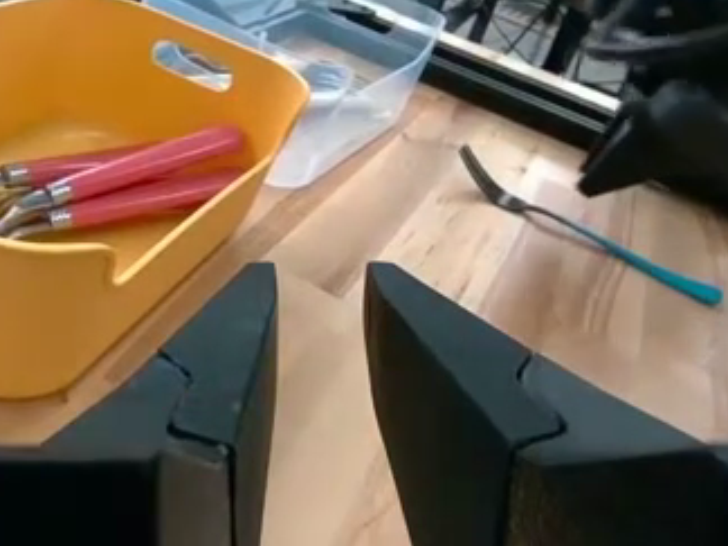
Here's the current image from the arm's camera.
Prompt: how far left or right do the fingers have to go to be in line with the blue-handled metal fork
No need to be exact.
Response: Right by 10 inches.

Prompt: How much does the wrist need to advance for the fingertips to be even with the orange bin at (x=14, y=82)? No need to be exact.
Response: 10 inches.

Prompt: From the tips of the fingers, how far is it to the red handle at (x=174, y=153)? No need to be exact.
Response: 10 inches.

Prompt: Left or right: where is the orange bin relative to the jaws?
Response: Left.

Prompt: Along the line the hand is pointing, how far ahead of the fingertips does the blue-handled metal fork lie? No need to be exact.
Response: 11 inches.

